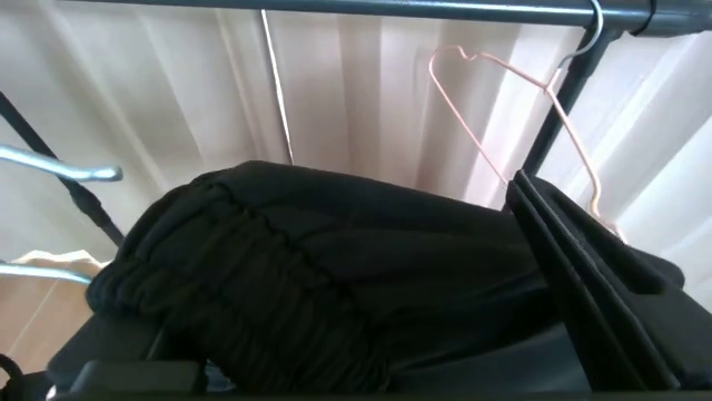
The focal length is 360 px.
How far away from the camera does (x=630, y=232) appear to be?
91.2cm

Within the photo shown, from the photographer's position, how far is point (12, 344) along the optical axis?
1308mm

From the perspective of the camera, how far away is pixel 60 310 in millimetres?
1404

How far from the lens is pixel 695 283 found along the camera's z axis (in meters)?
1.061

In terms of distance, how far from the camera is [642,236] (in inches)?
36.12

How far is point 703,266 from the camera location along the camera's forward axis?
38.70 inches

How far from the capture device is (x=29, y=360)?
1.269m

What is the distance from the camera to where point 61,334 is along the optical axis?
132.9 centimetres
